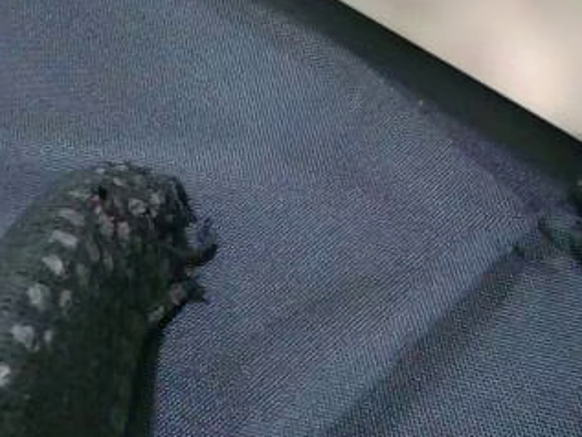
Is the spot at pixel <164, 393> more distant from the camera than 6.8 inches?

no

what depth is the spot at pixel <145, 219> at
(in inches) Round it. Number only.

3

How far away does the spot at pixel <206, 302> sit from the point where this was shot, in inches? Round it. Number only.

4

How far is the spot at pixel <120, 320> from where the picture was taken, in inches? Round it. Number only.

3

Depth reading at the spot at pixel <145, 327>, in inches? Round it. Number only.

3

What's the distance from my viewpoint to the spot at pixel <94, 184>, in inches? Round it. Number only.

4

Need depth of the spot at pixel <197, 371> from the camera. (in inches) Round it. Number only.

4

